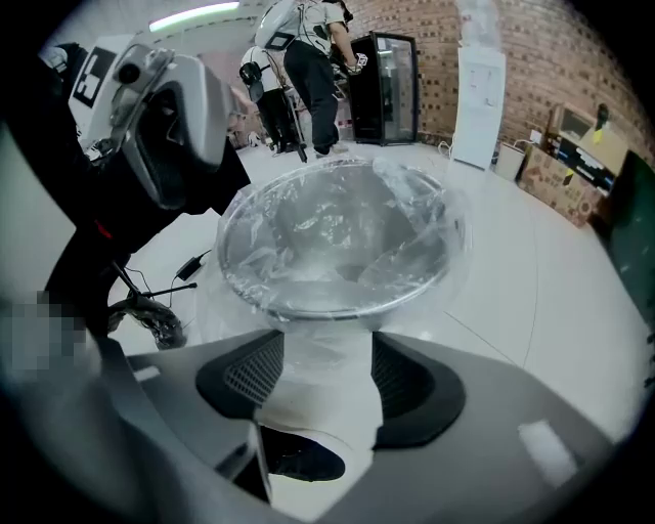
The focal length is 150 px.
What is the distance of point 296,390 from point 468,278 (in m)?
0.52

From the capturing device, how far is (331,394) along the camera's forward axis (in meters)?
0.26

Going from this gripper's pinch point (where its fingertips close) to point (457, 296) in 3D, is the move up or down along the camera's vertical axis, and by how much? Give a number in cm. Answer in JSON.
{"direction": "down", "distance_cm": 4.9}

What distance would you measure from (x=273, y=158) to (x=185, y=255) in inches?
65.40

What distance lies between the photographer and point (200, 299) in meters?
0.49

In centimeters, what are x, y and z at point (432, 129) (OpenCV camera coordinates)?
(103.9, -127.0, 109.3)

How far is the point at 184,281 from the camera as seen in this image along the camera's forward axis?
564mm

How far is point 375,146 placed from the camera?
4.171 feet

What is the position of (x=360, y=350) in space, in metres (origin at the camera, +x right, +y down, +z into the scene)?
(0.071, 0.201, 0.298)

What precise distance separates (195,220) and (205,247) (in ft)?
1.67

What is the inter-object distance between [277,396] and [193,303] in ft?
1.58

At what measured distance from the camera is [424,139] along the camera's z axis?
4.005 ft

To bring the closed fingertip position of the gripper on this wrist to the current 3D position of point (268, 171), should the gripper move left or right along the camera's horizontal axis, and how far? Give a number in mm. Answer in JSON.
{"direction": "left", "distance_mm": 575}

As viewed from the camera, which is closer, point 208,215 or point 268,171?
point 208,215

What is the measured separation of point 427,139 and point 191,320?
2232 mm

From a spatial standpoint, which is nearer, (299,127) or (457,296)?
(457,296)

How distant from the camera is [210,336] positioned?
1.265 ft

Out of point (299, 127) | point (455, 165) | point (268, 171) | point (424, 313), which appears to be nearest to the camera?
point (424, 313)

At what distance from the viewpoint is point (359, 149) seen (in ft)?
4.11

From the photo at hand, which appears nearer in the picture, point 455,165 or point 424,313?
point 424,313

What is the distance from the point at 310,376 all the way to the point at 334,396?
0.218ft

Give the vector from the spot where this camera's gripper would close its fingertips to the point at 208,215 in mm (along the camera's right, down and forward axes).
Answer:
(-876, -360, 847)

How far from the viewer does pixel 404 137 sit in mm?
1210

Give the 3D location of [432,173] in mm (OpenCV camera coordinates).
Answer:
(629, -503, 758)

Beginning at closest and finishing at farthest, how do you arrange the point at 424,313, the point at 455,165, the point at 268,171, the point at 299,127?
1. the point at 424,313
2. the point at 455,165
3. the point at 268,171
4. the point at 299,127

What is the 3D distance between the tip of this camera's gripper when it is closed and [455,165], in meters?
1.36

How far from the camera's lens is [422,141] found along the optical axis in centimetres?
125.1
